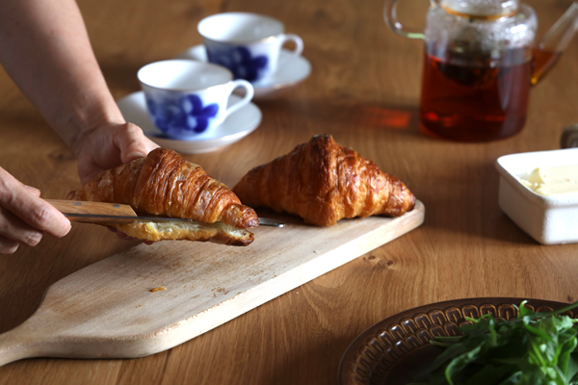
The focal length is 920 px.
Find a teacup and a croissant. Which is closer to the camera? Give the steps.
Teacup: pixel (190, 96), depth ≈ 91.1 cm
Croissant: pixel (172, 198), depth ≈ 73.5 cm
Comparison: 73.5 < 91.1
Closer: croissant
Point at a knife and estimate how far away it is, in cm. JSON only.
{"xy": [118, 213], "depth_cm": 71.7}
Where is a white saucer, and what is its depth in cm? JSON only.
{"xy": [201, 141], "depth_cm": 92.8}
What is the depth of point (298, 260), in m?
0.755
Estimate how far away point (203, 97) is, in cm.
91.5
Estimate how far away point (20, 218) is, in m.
0.706
